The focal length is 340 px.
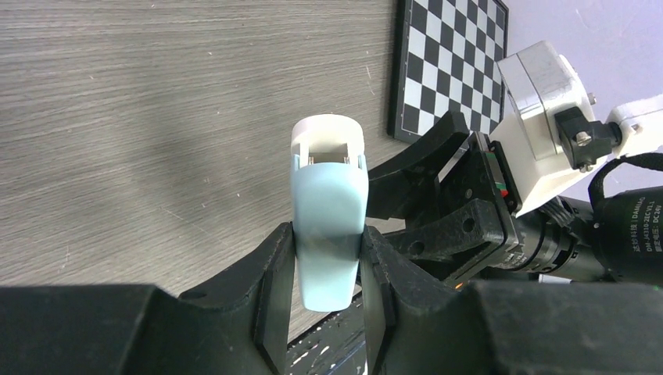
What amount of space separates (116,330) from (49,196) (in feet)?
0.869

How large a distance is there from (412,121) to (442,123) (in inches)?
10.27

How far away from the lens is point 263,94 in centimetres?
33.8

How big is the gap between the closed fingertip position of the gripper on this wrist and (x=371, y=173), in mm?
98

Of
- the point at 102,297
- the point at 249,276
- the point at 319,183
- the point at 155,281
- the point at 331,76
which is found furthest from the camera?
the point at 331,76

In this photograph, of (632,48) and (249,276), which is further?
(632,48)

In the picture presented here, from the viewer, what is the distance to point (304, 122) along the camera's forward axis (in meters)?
0.132

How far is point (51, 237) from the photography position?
0.234 m

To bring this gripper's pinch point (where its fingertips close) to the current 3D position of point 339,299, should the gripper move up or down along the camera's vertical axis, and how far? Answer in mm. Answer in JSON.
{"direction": "down", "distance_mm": 36}

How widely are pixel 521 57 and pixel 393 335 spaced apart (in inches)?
5.76

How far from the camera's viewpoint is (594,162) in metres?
0.148

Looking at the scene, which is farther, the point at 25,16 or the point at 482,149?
the point at 25,16

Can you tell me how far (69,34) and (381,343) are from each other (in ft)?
0.953

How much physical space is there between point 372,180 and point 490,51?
0.519 m

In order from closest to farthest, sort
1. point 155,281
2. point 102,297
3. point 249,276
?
point 102,297 < point 249,276 < point 155,281

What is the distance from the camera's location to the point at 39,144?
22.8cm

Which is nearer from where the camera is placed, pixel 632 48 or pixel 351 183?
pixel 351 183

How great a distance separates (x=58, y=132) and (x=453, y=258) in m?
0.276

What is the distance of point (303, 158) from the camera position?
0.412 ft

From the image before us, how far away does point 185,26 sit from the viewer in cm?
28.7

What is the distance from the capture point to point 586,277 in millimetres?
219

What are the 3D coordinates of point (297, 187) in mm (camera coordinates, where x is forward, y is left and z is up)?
(119, 12, 1)

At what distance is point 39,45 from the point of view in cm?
22.7

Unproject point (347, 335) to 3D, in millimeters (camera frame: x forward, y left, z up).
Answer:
(422, -20, -183)

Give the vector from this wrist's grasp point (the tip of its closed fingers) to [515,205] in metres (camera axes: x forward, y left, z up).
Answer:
(0.025, -0.098, 0.009)

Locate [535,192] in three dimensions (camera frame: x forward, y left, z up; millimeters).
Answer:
(168, -102, -1)

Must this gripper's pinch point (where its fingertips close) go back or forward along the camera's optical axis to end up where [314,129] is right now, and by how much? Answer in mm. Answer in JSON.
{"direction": "back", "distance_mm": 21}
